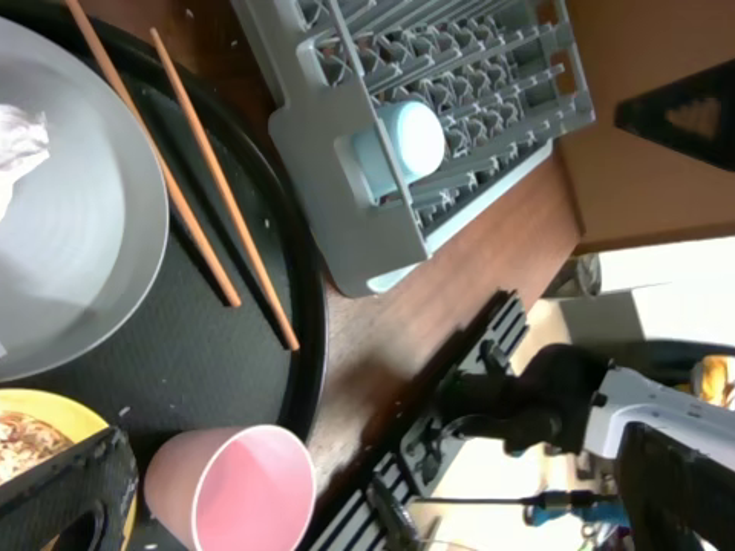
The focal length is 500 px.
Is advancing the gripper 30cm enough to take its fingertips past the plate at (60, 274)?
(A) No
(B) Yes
B
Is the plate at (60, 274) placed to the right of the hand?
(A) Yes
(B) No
B
